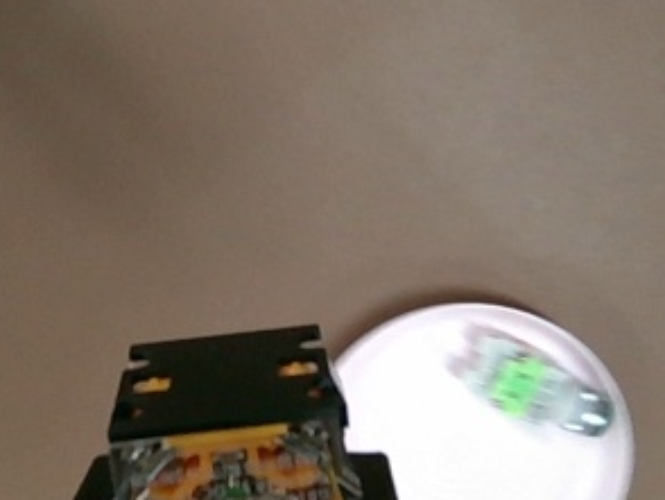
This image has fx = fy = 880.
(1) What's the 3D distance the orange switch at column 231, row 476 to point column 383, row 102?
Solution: 0.37 m
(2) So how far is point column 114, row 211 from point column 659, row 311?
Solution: 0.31 m
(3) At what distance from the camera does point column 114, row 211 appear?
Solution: 0.48 m
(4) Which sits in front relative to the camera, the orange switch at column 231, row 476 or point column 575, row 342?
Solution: The orange switch at column 231, row 476
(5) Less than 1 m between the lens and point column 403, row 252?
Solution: Yes
